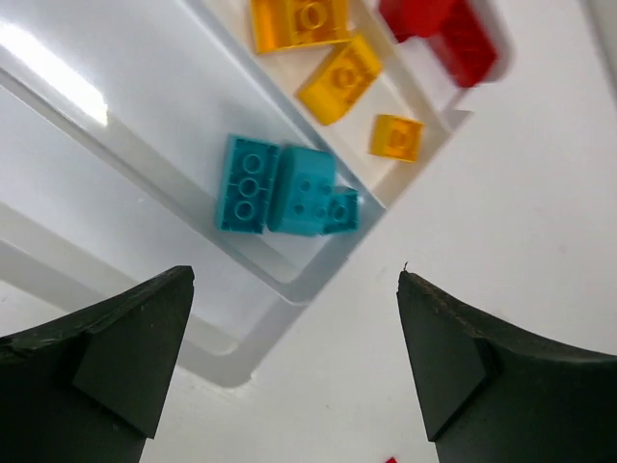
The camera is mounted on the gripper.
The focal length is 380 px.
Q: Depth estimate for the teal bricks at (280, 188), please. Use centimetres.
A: 26.0 centimetres
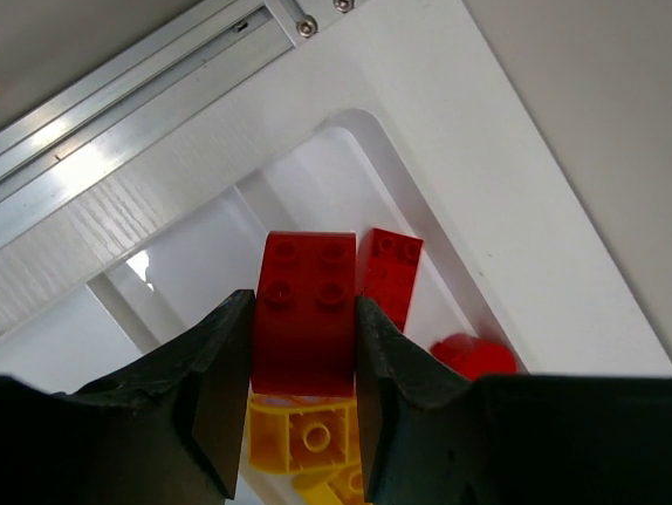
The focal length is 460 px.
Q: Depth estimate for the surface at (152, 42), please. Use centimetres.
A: 24.6 centimetres
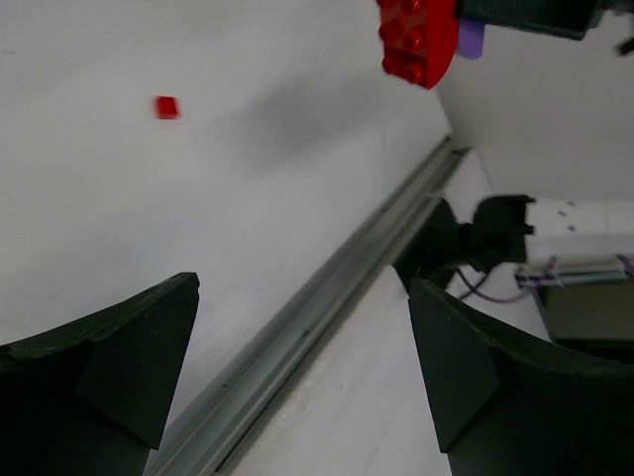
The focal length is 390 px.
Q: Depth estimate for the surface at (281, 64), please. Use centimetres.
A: 44.2 centimetres
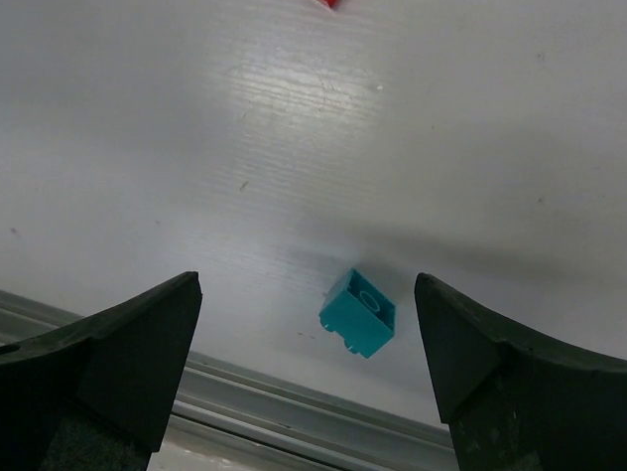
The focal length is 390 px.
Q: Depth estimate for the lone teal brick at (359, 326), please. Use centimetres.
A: 17.8 centimetres
